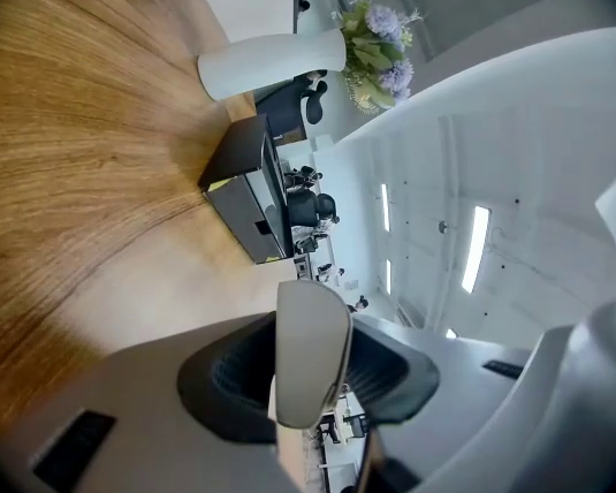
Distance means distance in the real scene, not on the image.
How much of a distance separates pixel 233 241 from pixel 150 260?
15.7cm

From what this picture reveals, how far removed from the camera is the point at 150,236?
10.5 cm

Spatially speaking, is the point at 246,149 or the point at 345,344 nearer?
the point at 345,344

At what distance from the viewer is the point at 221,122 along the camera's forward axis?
0.262m

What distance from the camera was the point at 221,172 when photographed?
0.187 meters

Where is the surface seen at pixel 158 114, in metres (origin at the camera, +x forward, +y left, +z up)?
(0.106, 0.144, 0.123)

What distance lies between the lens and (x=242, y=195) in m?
0.206

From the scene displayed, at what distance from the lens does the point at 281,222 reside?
0.389m

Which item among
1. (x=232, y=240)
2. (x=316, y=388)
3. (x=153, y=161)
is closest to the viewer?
(x=316, y=388)

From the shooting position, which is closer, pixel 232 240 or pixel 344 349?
pixel 344 349

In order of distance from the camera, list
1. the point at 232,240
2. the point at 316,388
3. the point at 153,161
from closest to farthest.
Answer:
1. the point at 316,388
2. the point at 153,161
3. the point at 232,240

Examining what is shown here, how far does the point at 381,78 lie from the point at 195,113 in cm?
29.2

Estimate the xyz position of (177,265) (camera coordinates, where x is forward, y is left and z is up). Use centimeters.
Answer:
(13.3, 11.6, -1.9)

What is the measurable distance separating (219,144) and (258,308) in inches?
11.65

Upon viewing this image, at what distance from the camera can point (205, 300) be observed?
0.539ft

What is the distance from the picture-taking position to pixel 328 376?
0.086m

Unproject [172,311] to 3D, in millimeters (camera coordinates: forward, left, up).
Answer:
(116, 109, -55)

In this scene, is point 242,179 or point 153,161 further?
point 242,179

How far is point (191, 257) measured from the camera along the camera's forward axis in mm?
155

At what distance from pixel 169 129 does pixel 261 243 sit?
0.689 ft

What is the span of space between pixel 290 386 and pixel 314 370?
0.057ft

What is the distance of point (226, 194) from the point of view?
199 millimetres

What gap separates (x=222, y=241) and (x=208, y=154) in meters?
0.130
